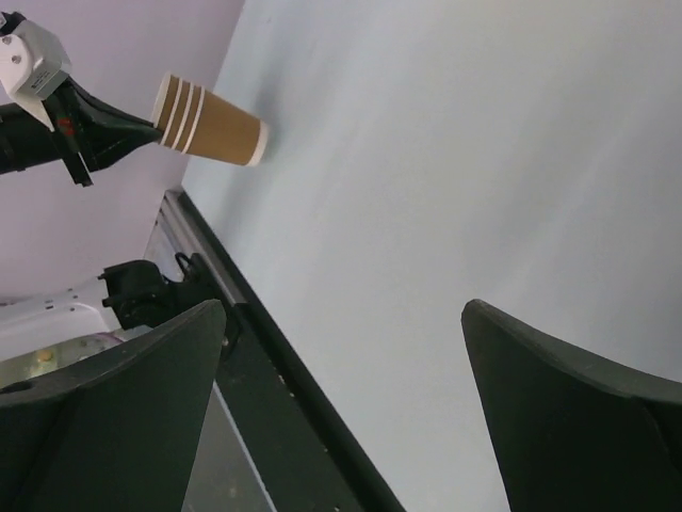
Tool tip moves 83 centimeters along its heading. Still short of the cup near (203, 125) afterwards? no
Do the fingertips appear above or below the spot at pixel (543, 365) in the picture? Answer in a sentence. The fingertips appear above the spot at pixel (543, 365) in the picture.
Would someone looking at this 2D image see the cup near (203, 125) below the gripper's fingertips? No.
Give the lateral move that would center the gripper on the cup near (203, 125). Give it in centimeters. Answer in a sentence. The sideways correction needed to align the end effector with the cup near (203, 125) is 16.4 centimeters to the left.
